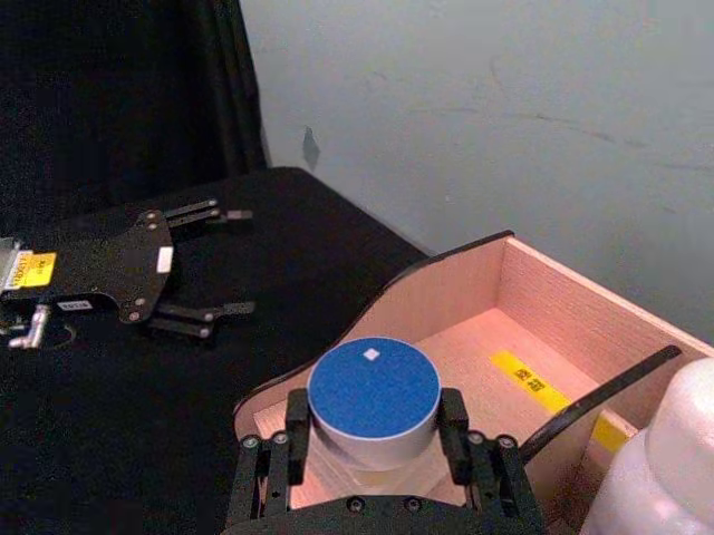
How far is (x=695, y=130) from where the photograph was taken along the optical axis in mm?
242

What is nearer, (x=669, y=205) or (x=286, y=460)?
(x=286, y=460)

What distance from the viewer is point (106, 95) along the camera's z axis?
2.368 feet

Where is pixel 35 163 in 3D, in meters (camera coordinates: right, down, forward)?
(-0.512, -0.168, 0.699)

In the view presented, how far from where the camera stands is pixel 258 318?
0.436 m

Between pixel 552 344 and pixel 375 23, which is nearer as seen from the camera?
pixel 552 344

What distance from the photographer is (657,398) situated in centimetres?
19.8

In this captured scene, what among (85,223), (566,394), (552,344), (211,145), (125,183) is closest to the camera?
(566,394)

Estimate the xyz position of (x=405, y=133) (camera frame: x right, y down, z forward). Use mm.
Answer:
(56, -148, 481)

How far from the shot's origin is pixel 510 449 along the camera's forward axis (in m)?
0.132

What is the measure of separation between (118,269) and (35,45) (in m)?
0.600

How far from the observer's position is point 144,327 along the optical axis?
0.257 meters

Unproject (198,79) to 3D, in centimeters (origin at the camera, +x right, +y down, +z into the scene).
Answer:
(-28.6, -34.5, 79.9)

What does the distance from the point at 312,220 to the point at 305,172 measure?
184mm

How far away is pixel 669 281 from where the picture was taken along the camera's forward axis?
283mm

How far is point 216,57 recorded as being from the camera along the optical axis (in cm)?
78.3

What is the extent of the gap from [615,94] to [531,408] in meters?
0.201

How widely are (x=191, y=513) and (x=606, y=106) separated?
0.373 metres

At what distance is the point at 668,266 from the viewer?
281 millimetres

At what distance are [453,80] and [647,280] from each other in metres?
0.228

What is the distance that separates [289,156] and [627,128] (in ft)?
2.065

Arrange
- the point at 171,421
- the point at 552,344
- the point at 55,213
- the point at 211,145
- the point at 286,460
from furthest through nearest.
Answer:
the point at 211,145
the point at 55,213
the point at 171,421
the point at 552,344
the point at 286,460

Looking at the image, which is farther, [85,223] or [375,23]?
[85,223]
